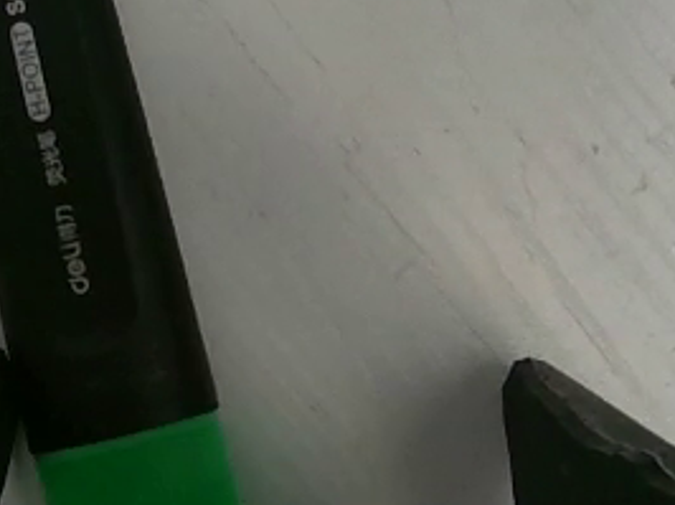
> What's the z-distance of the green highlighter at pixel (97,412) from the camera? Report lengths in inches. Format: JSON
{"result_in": 5.3}
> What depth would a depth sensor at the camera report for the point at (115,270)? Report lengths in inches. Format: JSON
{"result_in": 5.4}
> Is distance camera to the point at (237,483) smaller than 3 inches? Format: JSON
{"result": false}
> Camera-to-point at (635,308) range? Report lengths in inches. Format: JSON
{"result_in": 6.0}
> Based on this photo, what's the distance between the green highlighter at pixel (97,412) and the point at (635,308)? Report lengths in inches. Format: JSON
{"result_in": 3.2}
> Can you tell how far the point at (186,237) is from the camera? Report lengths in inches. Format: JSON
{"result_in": 5.9}
